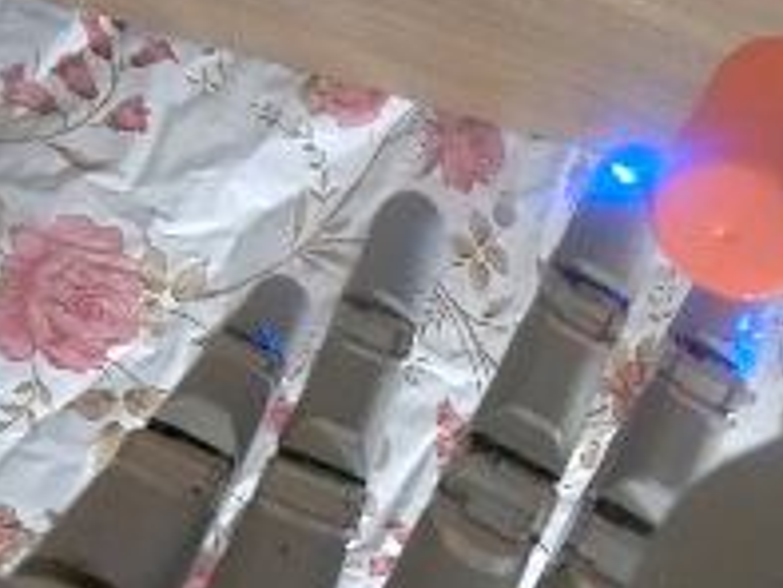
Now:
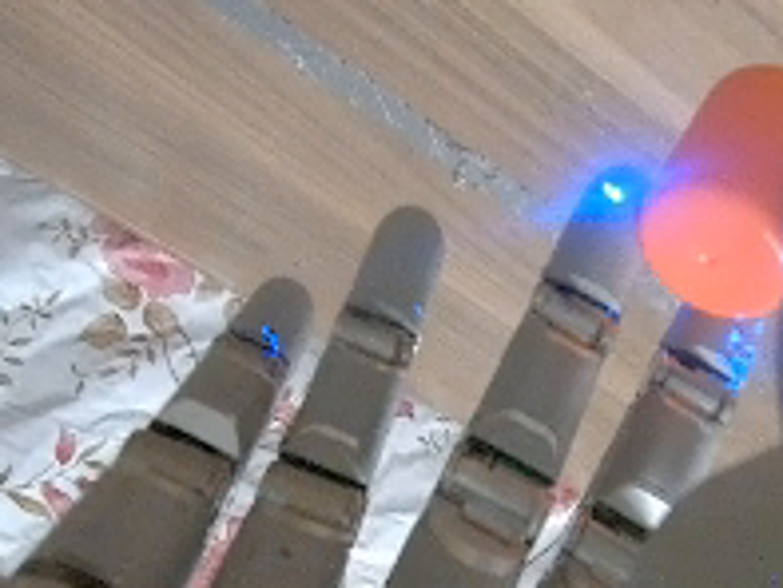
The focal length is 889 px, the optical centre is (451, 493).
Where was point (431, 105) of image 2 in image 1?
out of view
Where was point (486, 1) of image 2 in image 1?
out of view
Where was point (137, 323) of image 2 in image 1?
out of view
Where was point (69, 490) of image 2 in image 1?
out of view
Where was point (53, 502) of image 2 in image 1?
out of view
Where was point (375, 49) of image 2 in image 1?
out of view
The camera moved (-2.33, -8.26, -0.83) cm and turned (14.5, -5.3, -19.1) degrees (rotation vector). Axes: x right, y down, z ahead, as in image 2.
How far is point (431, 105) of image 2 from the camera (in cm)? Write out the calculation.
In image 1: out of view, so can't triangulate
Estimated depth ≈ 28.6 cm
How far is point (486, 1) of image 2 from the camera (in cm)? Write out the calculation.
In image 1: out of view, so can't triangulate
Estimated depth ≈ 23.6 cm
